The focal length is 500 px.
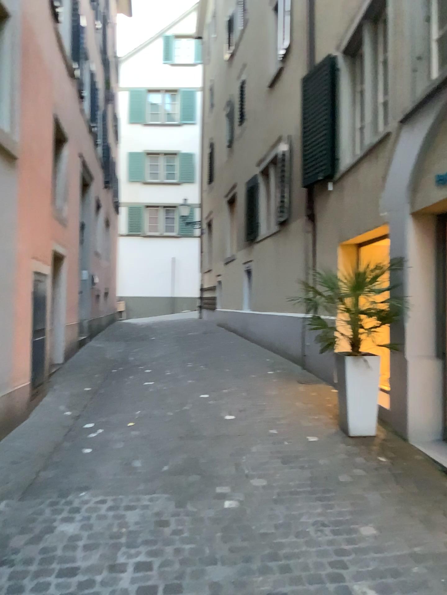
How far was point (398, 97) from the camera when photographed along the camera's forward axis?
437 centimetres

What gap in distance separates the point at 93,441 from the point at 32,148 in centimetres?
266

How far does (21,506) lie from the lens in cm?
294

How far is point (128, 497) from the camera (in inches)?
122

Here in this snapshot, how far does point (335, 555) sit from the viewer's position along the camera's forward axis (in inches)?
96.4

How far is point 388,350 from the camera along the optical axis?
4504 millimetres

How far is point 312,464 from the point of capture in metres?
3.66

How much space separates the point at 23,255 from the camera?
14.1 feet

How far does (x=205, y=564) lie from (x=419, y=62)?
13.7ft

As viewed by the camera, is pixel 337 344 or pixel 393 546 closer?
pixel 393 546

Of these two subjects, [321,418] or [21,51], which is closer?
[21,51]

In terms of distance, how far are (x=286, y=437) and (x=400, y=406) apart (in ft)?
3.42

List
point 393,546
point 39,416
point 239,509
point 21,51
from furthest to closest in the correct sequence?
1. point 39,416
2. point 21,51
3. point 239,509
4. point 393,546

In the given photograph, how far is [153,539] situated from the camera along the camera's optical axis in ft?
8.55

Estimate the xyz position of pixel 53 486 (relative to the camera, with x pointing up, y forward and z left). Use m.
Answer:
(-1.28, 3.25, 1.11)

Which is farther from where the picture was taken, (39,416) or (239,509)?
(39,416)

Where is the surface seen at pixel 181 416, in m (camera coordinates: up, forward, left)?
(-1.22, 4.82, 0.40)

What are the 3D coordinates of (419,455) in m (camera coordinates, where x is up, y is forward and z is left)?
(-1.28, 3.84, -1.52)

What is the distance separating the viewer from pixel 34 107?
4.59 m

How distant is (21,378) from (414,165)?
3891 millimetres

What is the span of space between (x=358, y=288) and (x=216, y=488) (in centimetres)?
203

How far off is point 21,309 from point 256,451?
2.34 m

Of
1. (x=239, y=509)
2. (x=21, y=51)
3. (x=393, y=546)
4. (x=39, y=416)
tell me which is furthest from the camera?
(x=39, y=416)
